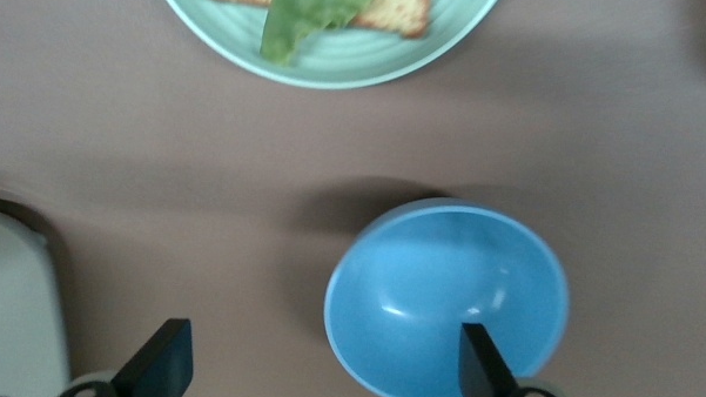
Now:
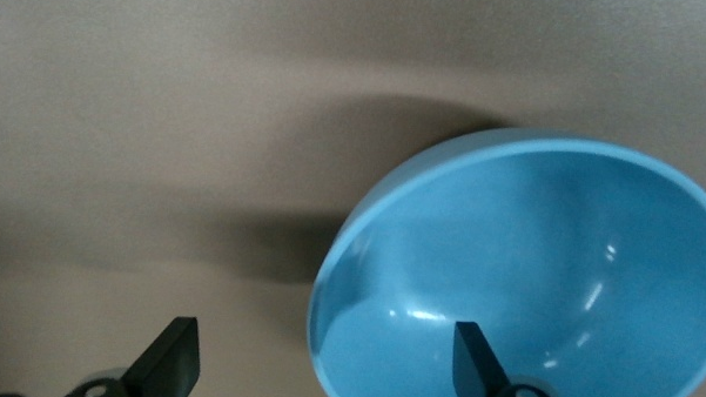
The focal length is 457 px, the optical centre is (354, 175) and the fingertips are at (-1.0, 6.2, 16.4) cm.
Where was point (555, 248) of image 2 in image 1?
[477, 269]
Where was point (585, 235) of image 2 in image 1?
[494, 261]
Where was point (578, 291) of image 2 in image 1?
[488, 295]
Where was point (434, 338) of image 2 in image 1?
[402, 326]
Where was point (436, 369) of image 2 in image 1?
[404, 346]
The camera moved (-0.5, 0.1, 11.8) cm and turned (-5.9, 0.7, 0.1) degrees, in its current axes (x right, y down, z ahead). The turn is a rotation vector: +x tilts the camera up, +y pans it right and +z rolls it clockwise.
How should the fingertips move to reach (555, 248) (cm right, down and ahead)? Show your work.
In image 1: (477, 269)
Lens distortion: small
Without the rotation = (477, 269) rotated by (5.9, -0.7, -0.1) degrees = (469, 220)
Parallax in x = 469 - 555 = -86 px
Pixels from centre = 469 - 354 = 115 px
Depth = (focal length · move right - pixels from centre · move ahead) / parallax = (457 · (-0.5) - 115 · 11.8) / (-86) = (-228.5 - 1357) / (-86) = -1585.5 / (-86) = 18.4 cm
Right of the camera = (x - centre x) · depth / focal length = (555 - 354) · 18.4 / 457 = 8.1 cm
Down from the camera = (y - centre y) · depth / focal length = (248 - 175) · 18.4 / 457 = 2.9 cm
Offset = (right, down, depth) - fingertips = (8.1, 2.9, 18.4) - (-1.0, 6.2, 16.4) = (9.1, -3.3, 2.0) cm
If I closed now, would that point be between the fingertips? no
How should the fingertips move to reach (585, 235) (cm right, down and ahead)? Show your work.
In image 1: (494, 261)
Lens distortion: small
Without the rotation = (494, 261) rotated by (5.9, -0.7, -0.1) degrees = (486, 213)
Parallax in x = 486 - 585 = -99 px
Pixels from centre = 486 - 354 = 132 px
Depth = (focal length · move right - pixels from centre · move ahead) / parallax = (457 · (-0.5) - 132 · 11.8) / (-99) = (-228.5 - 1557.6) / (-99) = -1786.1 / (-99) = 18.0 cm
Right of the camera = (x - centre x) · depth / focal length = (585 - 354) · 18.0 / 457 = 9.1 cm
Down from the camera = (y - centre y) · depth / focal length = (235 - 175) · 18.0 / 457 = 2.4 cm
Offset = (right, down, depth) - fingertips = (9.1, 2.4, 18.0) - (-1.0, 6.2, 16.4) = (10.1, -3.8, 1.6) cm
If I closed now, would that point be between the fingertips? no
